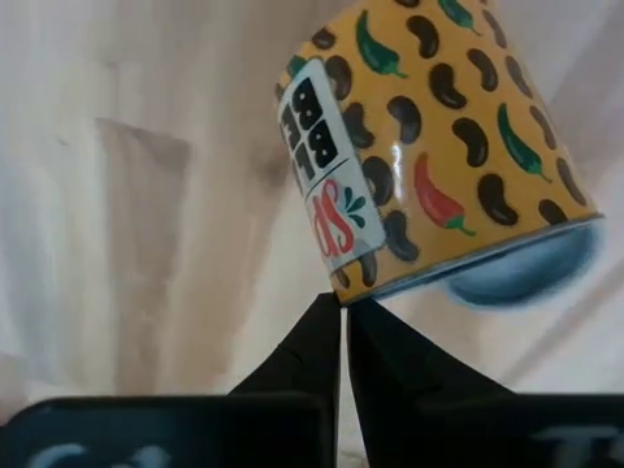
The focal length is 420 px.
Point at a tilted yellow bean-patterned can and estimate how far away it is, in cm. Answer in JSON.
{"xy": [436, 144], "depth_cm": 8.5}
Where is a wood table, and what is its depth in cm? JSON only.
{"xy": [53, 195], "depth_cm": 19.4}
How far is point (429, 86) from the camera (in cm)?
8.6
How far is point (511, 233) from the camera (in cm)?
8.1
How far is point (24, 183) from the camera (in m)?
0.19
